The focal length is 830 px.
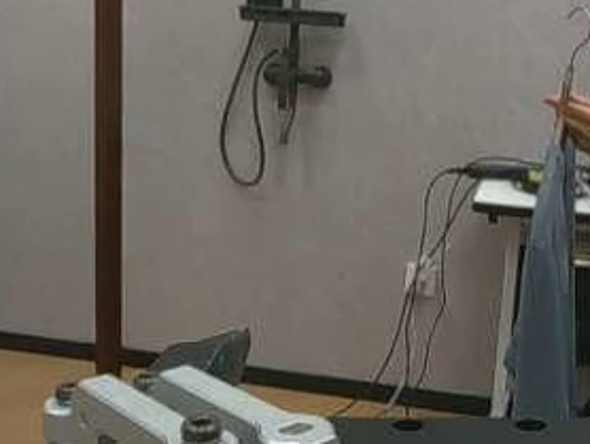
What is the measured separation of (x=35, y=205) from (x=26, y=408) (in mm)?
621

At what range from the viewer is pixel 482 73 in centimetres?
217.5

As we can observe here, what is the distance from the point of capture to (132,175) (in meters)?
2.55

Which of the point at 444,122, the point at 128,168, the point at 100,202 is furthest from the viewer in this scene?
the point at 128,168

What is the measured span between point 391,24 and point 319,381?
1060 mm

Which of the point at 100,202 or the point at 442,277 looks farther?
the point at 442,277

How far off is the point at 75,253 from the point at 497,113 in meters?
1.35

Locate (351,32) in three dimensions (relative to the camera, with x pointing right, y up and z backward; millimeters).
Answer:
(156, 520, -2258)

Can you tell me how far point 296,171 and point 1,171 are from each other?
94.0 centimetres

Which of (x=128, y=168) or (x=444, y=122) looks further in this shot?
(x=128, y=168)

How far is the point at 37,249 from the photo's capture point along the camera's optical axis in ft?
8.85

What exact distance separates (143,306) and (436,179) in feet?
3.23

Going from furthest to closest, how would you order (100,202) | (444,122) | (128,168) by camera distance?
1. (128,168)
2. (444,122)
3. (100,202)

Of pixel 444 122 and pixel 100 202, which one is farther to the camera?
pixel 444 122

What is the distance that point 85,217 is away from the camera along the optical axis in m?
2.62

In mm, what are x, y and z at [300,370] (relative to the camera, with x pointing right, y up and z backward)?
(23, -436, -2525)

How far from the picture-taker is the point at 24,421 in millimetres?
2339

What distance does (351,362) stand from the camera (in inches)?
97.26

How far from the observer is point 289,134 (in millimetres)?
2381

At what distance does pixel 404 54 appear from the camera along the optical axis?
2.23 meters

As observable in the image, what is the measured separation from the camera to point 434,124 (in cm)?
224.6

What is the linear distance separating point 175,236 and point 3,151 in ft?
1.97

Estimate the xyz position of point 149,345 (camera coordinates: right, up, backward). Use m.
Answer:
(-0.428, -0.366, -2.630)
